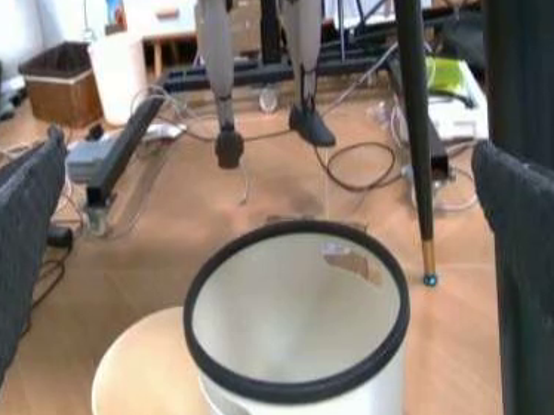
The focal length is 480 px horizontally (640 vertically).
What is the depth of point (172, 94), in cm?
203.9
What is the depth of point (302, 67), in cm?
129.0
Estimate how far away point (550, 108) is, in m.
0.264
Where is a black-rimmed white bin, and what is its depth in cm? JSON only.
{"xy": [296, 316], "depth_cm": 60.7}
